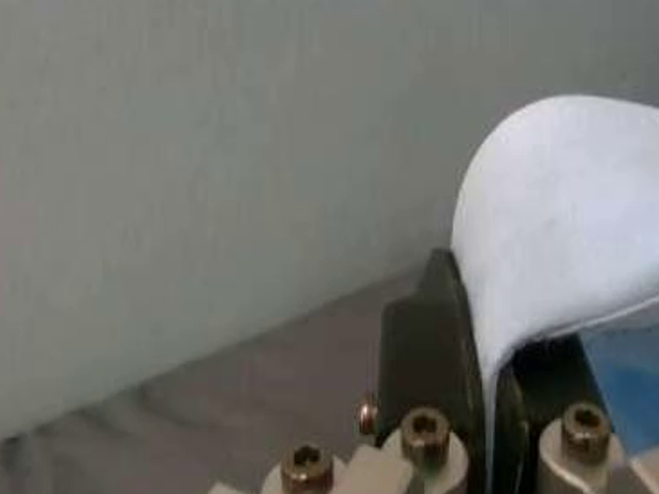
Q1. Is point column 239, row 347 further back in the scene than point column 369, row 478?
A) No
B) Yes
A1. B

Q2. depth check: point column 528, row 357 vs point column 237, row 58, which is farther
A) point column 528, row 357
B) point column 237, row 58
A2. B

Q3. Which object lies further away from the lens, point column 464, row 338 or point column 44, row 491?
A) point column 44, row 491
B) point column 464, row 338
A3. A

Q4. How much distance separates the camera from point column 53, row 65?
A) 45 centimetres
B) 73 centimetres
C) 118 centimetres
D) 192 centimetres
A4. A

Q5. Estimate how far point column 528, row 357 lies from point column 369, row 478 in the physical scene.
A) 4 centimetres
B) 8 centimetres
A5. A

